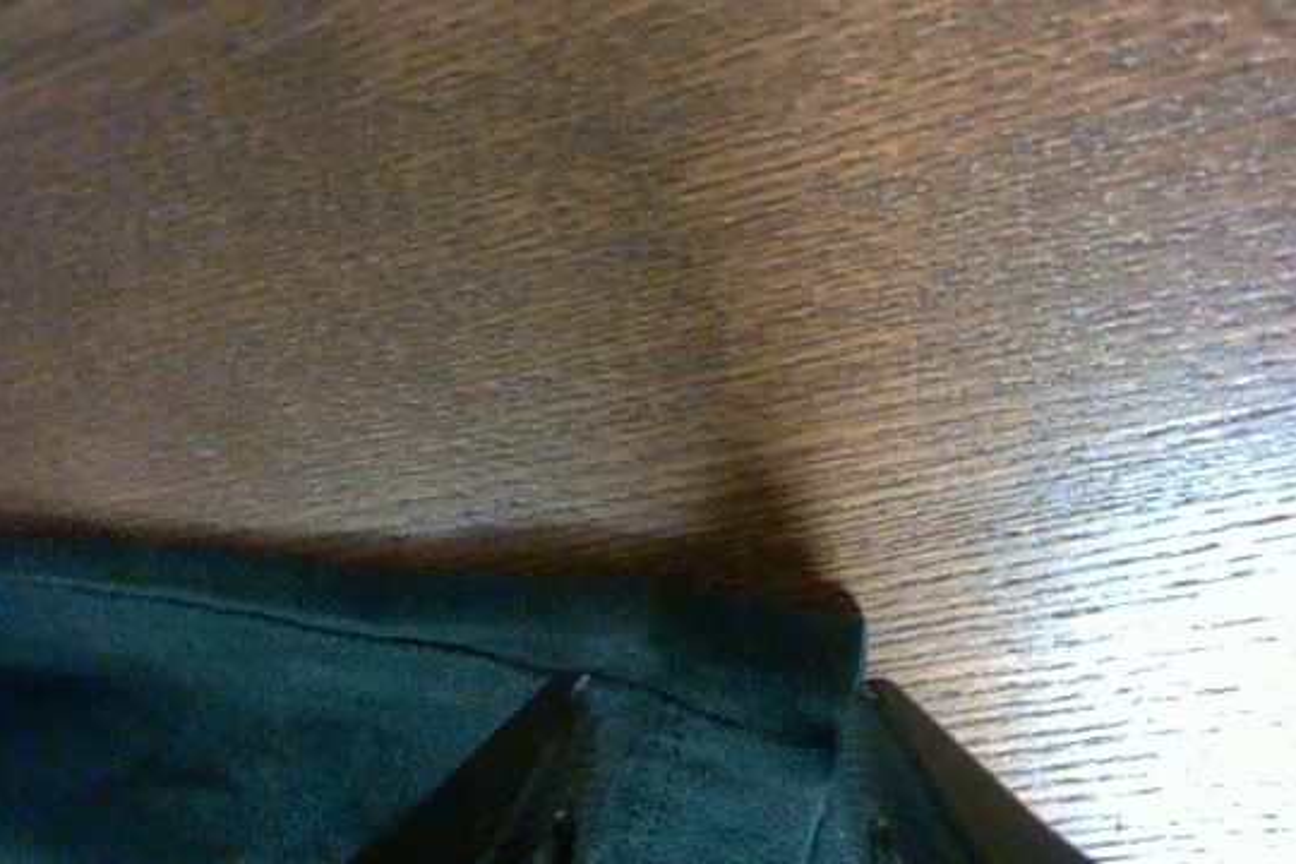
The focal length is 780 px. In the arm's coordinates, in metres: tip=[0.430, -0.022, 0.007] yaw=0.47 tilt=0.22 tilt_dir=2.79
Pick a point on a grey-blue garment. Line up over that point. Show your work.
Grey-blue garment: at (226, 704)
Going straight down, the gripper lands at: (728, 668)
Offset right in the picture: about -0.080 m
Offset up in the picture: about -0.016 m
Picture right, in the arm's axes = (cos(yaw), sin(yaw)) = (cos(0.47), sin(0.47)) = (0.892, 0.453)
Picture up, in the arm's axes = (-sin(yaw), cos(yaw)) = (-0.453, 0.892)
Move = offset right * picture right + offset up * picture up = -0.080 * (0.892, 0.453) + (-0.016) * (-0.453, 0.892) = (-0.064, -0.051) m
Target = tip + move = (0.430, -0.022) + (-0.064, -0.051) = (0.366, -0.073) m
Length of the move = sqrt((-0.064)^2 + (-0.051)^2) = 0.082 m
Already lined up (within 0.02 m)? 0.082 >= 0.02, so no
